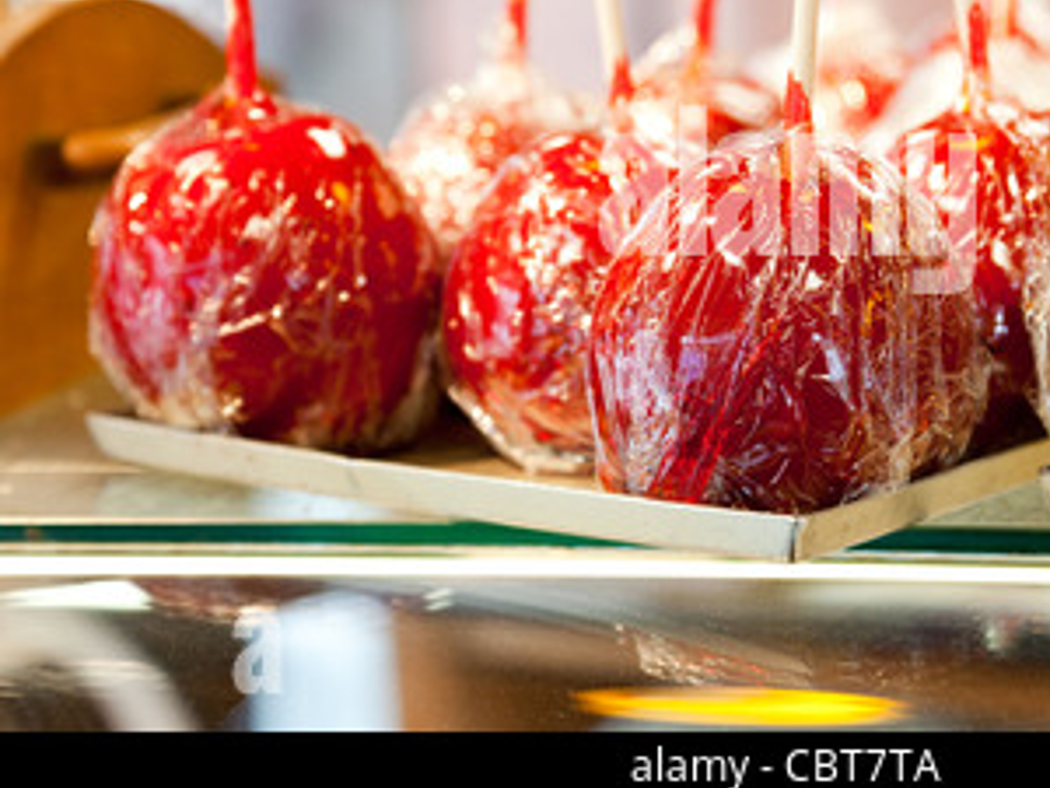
In the real scene, the red candy apple near 782,320 and the white paper tray near 558,499 are separated by 6 centimeters, point to point.
Measured from the camera, the red candy apple near 782,320 is 64 centimeters away.
